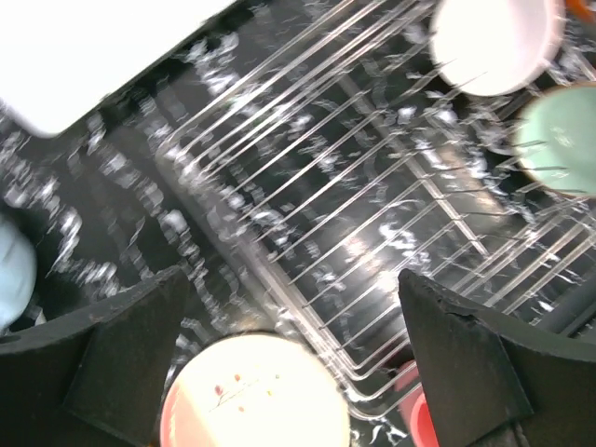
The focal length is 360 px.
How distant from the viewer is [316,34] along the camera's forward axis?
446 millimetres

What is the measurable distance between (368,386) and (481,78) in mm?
367

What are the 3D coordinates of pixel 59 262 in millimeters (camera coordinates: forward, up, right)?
(424, -42, -284)

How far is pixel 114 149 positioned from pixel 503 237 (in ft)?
1.569

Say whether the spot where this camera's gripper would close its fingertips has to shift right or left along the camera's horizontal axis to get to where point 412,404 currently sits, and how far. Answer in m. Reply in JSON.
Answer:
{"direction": "right", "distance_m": 0.106}

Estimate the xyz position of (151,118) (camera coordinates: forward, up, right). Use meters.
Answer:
(0.437, 0.131, -0.179)

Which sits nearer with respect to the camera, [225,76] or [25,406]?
[25,406]

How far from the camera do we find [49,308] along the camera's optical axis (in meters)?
0.421

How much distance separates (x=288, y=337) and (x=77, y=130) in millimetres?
354

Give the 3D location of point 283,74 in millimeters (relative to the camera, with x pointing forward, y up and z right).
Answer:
(442, 186, -19)

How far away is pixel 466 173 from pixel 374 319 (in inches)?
8.12

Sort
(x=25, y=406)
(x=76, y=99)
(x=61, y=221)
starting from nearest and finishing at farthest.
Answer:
(x=25, y=406)
(x=76, y=99)
(x=61, y=221)

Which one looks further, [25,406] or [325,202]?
[325,202]

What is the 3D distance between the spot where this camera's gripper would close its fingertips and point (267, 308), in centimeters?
28.5

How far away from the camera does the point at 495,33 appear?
1.204 ft

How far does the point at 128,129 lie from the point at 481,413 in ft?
1.510

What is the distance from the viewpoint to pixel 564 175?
15.46 inches

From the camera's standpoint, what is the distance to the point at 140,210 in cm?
42.9

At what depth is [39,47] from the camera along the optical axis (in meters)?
0.355

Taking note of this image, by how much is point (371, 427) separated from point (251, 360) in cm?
15.8

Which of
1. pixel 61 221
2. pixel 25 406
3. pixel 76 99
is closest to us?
pixel 25 406

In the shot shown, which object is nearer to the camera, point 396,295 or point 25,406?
point 25,406

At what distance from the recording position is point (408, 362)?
41.7 centimetres

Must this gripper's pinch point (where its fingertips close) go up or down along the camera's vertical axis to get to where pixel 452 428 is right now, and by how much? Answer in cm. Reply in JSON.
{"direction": "down", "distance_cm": 3.7}

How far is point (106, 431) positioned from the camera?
0.281 ft

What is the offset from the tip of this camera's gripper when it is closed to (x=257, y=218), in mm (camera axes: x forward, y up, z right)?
(280, 29, -47)

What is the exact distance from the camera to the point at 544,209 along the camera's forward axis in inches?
17.01
